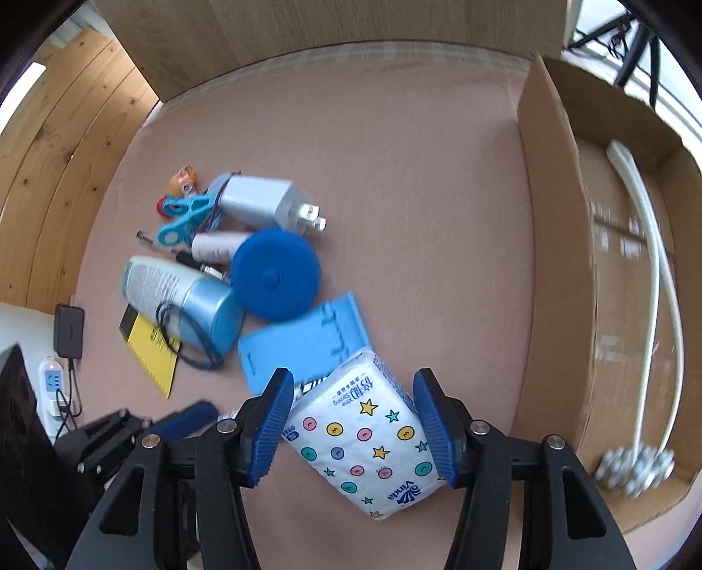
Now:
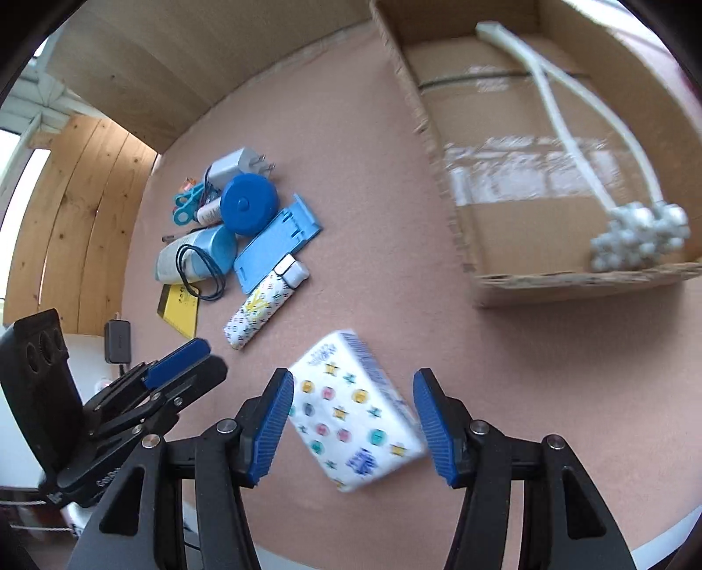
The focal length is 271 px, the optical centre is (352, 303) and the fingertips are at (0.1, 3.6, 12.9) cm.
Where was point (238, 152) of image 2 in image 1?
[279, 187]
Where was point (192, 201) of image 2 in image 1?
[189, 221]
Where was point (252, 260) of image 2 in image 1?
[267, 354]
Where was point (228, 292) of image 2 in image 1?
[225, 370]
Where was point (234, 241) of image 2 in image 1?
[241, 309]
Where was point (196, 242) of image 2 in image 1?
[189, 305]
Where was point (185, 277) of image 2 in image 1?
[166, 331]
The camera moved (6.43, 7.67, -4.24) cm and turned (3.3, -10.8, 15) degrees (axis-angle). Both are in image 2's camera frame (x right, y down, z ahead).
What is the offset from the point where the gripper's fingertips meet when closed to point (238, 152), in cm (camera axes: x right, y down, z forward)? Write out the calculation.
Match in image 1: (279, 187)
Lens distortion: too large to triangulate
Depth by eye ≈ 18.0 cm
Right of the camera ≈ -9.2 cm
Down from the camera ≈ -12.1 cm
Offset = (right, down, depth) - fingertips = (-9.2, -12.1, 18.0) - (0.1, 3.6, 12.9) = (-9.3, -15.7, 5.1) cm
Between the fingers? no
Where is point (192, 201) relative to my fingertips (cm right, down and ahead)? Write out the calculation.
Match in image 1: (189, 221)
Lens distortion: too large to triangulate
Depth by eye ≈ 20.9 cm
Right of the camera ≈ -14.9 cm
Down from the camera ≈ -9.5 cm
Offset = (right, down, depth) - fingertips = (-14.9, -9.5, 20.9) - (0.1, 3.6, 12.9) = (-15.0, -13.1, 8.0) cm
Between the fingers? no
